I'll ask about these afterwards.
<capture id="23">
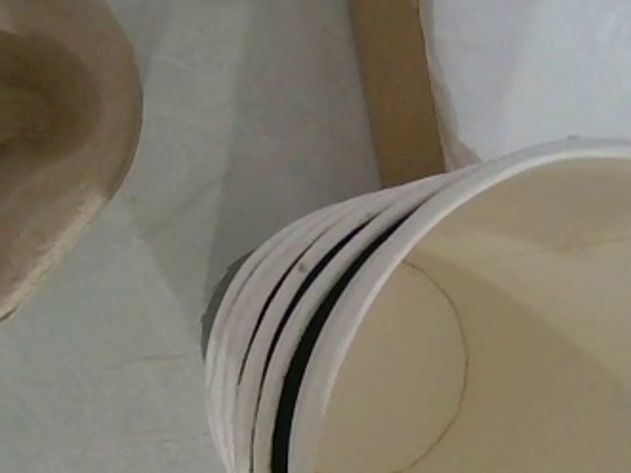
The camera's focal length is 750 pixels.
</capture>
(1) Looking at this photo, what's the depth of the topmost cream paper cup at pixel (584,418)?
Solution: 15.7 cm
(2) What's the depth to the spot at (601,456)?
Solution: 15.0 cm
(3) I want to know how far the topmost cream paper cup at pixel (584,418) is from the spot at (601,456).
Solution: 1.0 cm
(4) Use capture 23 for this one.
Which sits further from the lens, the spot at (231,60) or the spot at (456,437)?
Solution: The spot at (231,60)
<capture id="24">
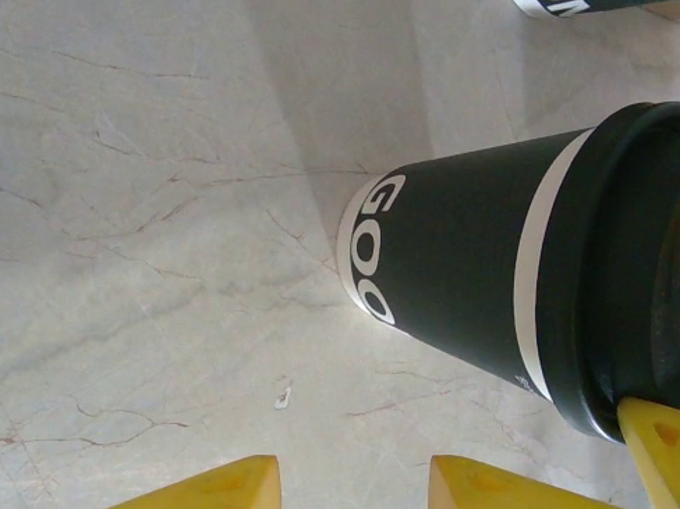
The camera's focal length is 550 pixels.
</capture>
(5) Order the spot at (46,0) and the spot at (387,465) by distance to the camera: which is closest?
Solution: The spot at (46,0)
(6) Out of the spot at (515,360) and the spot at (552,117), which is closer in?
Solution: The spot at (515,360)
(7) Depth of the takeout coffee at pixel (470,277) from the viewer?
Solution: 14.3 cm
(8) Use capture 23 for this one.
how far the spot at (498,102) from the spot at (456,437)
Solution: 13.0 cm
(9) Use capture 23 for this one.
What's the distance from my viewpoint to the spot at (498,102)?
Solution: 27.5 cm
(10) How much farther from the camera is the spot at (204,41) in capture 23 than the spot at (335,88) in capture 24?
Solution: 7.3 cm
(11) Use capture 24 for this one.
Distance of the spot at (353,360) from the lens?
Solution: 22.2 cm
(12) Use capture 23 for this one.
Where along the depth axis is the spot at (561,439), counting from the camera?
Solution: 16.3 cm
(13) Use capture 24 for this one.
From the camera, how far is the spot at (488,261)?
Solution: 13.7 cm
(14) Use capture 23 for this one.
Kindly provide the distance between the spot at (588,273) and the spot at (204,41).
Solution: 17.6 cm
